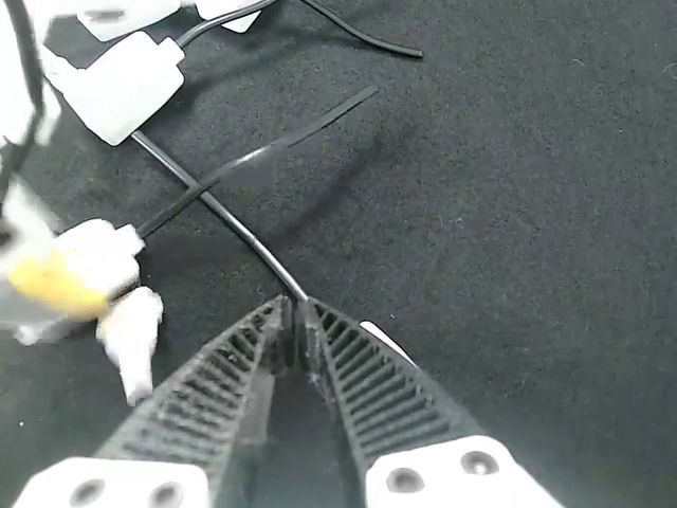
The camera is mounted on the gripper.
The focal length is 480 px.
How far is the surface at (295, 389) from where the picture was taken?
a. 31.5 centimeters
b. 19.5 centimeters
b.
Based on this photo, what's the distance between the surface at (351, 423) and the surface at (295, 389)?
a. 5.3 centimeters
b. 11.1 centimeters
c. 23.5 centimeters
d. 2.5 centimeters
b.
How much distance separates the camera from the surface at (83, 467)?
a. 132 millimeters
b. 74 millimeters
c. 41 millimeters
b.
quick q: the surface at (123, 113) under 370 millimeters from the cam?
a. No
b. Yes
b.
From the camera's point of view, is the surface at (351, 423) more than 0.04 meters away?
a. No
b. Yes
b.
